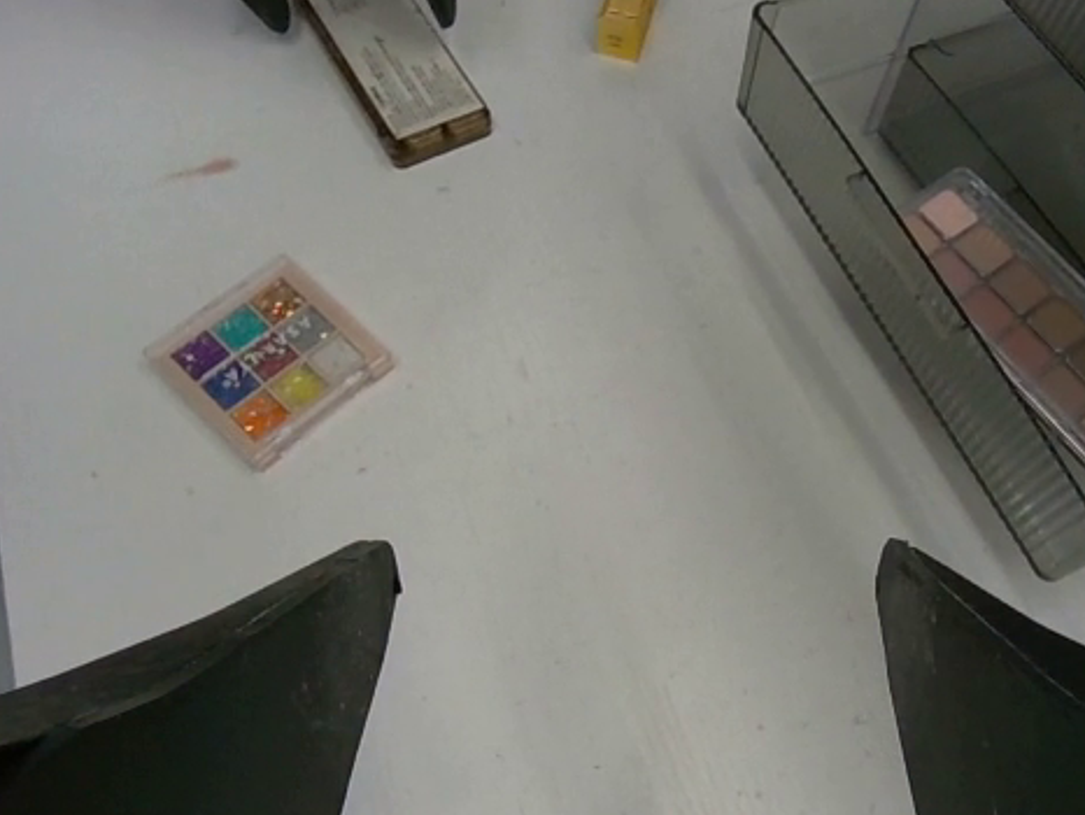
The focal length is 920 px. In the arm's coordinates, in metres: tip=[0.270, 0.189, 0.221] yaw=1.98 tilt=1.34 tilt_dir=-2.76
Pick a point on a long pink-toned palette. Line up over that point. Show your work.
Long pink-toned palette: pixel (1051, 350)
Where the gripper would land: (584, 757)
Offset right in the image: about 0.168 m
Offset up in the image: about 0.144 m
Image right, in the arm's axes = (cos(yaw), sin(yaw)) = (cos(1.98), sin(1.98)) = (-0.398, 0.917)
Image up, in the arm's axes = (-sin(yaw), cos(yaw)) = (-0.917, -0.398)
Move = offset right * image right + offset up * image up = 0.168 * (-0.398, 0.917) + 0.144 * (-0.917, -0.398) = (-0.199, 0.097) m
New position = tip + move = (0.270, 0.189) + (-0.199, 0.097) = (0.071, 0.286) m
Distance to move = sqrt((-0.199)^2 + 0.097^2) = 0.221 m
Already lined up (within 0.02 m)? 0.221 >= 0.02, so no
